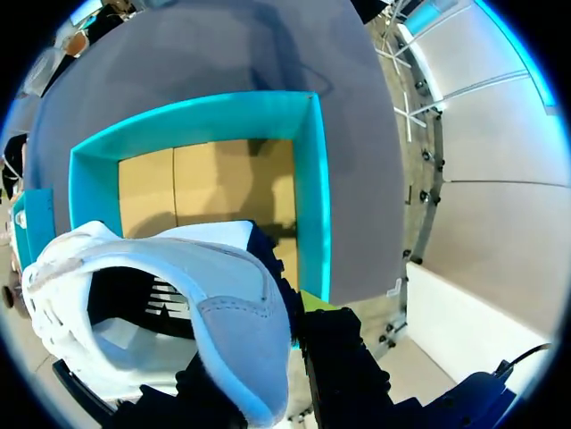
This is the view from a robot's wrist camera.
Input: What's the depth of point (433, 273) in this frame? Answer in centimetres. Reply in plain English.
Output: It's about 85.9 cm away.
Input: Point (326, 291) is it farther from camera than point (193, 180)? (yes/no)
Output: No
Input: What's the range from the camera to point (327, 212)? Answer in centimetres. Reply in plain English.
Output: 18.4 cm, roughly.
